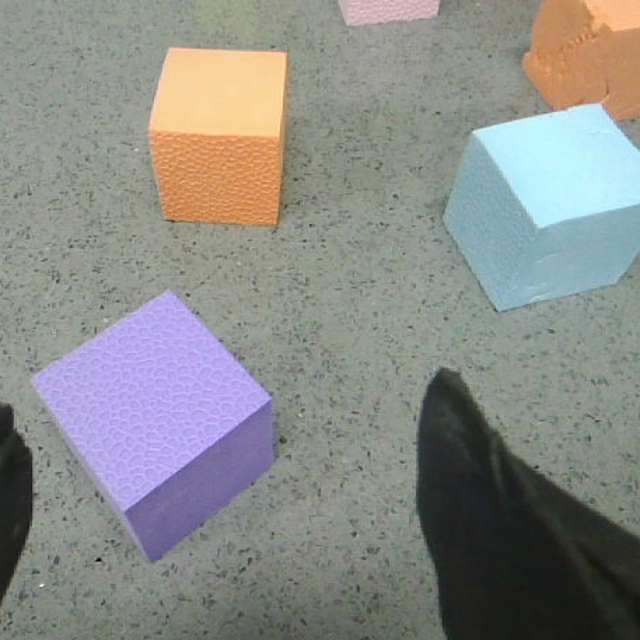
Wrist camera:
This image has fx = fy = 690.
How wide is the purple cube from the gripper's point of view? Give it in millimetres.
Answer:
61 mm
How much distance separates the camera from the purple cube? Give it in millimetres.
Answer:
226 mm
